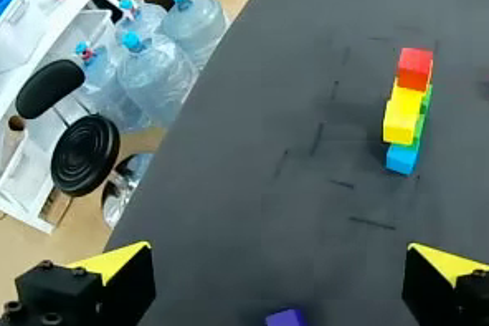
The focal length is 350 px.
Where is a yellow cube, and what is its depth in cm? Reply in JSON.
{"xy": [398, 123], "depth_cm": 31.3}
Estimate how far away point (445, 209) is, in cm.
34.0
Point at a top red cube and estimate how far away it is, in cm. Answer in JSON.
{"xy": [417, 63], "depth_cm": 31.0}
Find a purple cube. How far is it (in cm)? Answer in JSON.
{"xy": [284, 325], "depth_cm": 29.1}
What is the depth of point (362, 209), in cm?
36.7
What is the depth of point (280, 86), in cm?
49.0
